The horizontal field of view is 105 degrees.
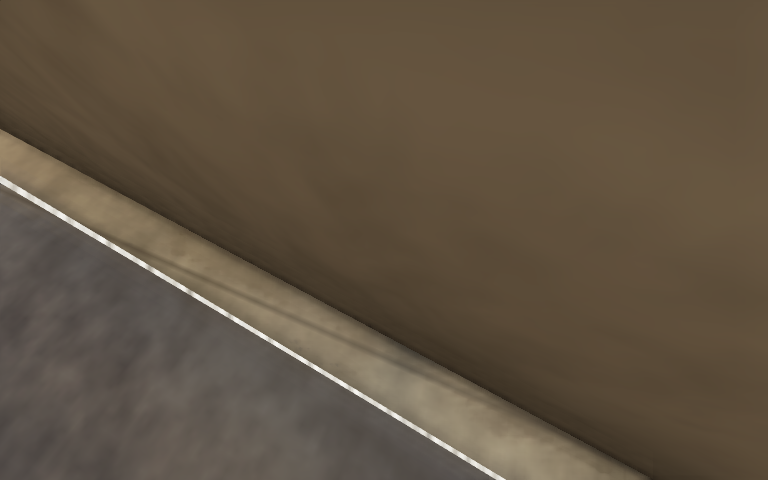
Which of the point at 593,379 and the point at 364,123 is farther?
the point at 593,379

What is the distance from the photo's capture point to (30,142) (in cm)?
111.7

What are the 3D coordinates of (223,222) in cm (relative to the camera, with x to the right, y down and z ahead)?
(-35.7, -3.9, 65.7)

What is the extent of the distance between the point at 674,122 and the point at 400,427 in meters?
0.760

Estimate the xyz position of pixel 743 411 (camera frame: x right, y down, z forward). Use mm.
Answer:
(331, 158, 272)

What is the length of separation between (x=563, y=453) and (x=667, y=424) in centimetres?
38.8

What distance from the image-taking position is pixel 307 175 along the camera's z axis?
310 mm

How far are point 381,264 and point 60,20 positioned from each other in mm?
428

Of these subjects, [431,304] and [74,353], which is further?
[74,353]

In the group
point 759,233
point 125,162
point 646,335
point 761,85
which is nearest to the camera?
point 761,85

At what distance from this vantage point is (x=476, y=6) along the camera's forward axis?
126 mm

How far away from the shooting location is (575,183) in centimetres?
17.0

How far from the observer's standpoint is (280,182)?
35.5cm

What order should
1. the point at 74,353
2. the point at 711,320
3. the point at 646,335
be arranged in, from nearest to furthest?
the point at 711,320 < the point at 646,335 < the point at 74,353

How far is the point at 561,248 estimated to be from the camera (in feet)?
0.711

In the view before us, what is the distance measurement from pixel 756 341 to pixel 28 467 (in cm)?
123.4

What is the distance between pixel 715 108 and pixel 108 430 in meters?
1.098

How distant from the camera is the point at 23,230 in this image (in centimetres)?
98.0

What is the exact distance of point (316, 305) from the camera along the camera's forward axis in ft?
2.774

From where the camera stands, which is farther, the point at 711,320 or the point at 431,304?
the point at 431,304

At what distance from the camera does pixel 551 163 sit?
0.167m

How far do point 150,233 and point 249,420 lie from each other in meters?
0.687

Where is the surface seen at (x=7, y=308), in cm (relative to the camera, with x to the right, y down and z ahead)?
(-108.2, 19.7, 84.9)
